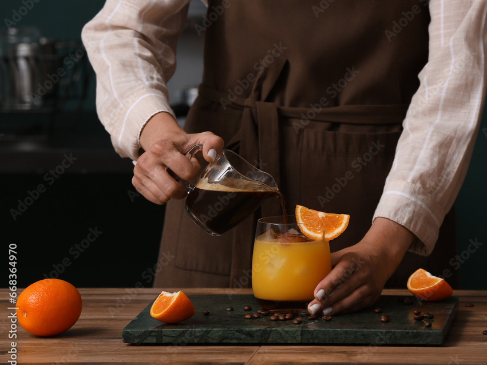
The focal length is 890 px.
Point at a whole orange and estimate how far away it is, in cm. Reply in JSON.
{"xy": [48, 307], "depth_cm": 98.4}
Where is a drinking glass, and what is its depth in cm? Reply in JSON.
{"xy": [286, 265], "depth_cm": 102.9}
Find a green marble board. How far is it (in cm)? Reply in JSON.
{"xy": [289, 330], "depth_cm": 96.2}
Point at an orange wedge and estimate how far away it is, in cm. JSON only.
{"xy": [320, 223], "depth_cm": 105.8}
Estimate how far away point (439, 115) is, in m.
1.166
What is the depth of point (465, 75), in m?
1.171
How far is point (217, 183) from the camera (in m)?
1.031
